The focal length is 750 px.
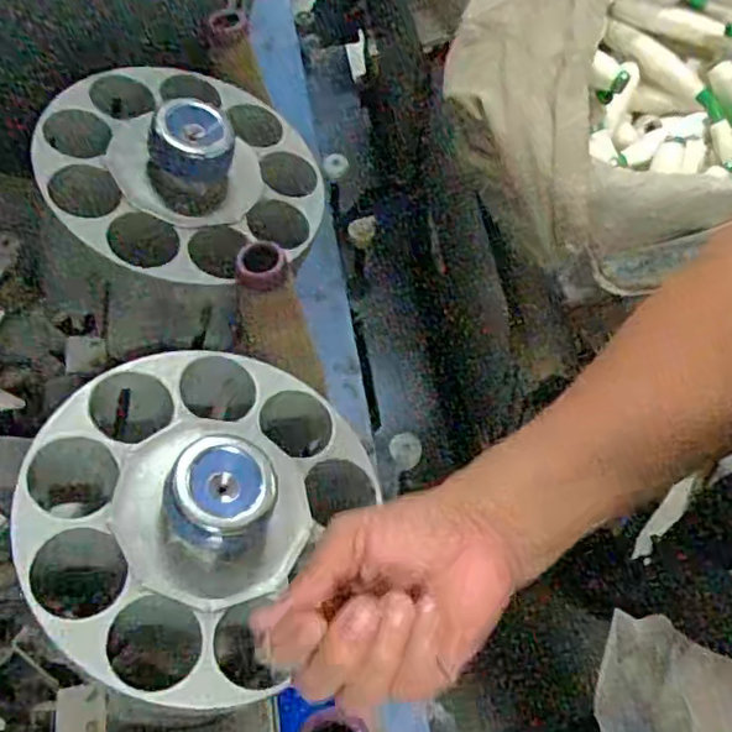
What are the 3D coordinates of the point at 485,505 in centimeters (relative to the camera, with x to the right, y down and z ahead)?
(5.4, 6.3, 33.8)

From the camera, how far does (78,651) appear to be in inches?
17.43

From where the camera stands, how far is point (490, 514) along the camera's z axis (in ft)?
1.11

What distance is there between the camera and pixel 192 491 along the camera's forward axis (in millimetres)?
466

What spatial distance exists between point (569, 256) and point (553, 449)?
0.44 meters

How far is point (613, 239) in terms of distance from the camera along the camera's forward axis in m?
0.73

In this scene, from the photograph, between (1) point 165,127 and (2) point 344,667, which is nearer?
(2) point 344,667

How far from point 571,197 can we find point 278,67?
0.96 metres

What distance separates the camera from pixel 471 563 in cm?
33.3

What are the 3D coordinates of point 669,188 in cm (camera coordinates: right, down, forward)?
(29.3, -17.1, 71.9)

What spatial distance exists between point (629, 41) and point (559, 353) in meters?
0.42

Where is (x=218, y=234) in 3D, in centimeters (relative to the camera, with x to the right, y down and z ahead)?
(-12.3, -11.0, 62.1)

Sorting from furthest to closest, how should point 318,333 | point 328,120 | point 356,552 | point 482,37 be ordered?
point 328,120 → point 318,333 → point 482,37 → point 356,552

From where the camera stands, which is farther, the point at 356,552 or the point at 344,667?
the point at 356,552

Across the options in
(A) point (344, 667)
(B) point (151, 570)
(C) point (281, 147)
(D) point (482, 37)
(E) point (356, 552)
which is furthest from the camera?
(D) point (482, 37)

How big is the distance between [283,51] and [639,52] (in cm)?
77.1

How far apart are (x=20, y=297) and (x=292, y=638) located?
60.5 cm

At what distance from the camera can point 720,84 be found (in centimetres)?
92.3

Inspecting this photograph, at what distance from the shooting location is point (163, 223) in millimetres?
607

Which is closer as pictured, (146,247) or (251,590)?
(251,590)

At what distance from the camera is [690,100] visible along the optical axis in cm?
94.3

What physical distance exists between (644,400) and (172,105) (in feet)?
1.44

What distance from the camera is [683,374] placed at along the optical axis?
34.2cm
